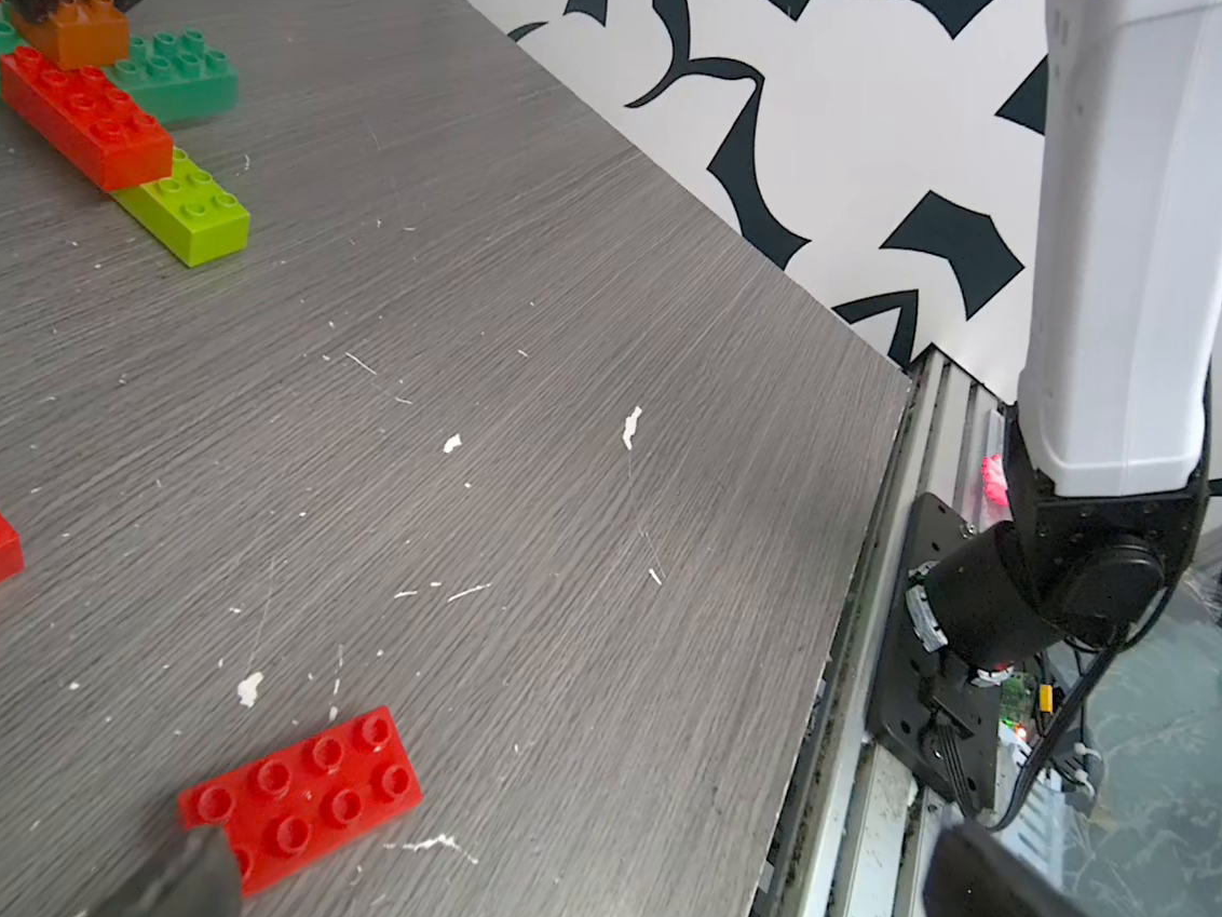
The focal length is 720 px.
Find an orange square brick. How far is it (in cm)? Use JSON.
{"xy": [85, 35], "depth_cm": 31.0}
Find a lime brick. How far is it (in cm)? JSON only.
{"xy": [178, 205], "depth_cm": 32.6}
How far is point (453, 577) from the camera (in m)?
0.307
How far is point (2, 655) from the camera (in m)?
0.218
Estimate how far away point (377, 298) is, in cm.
38.2
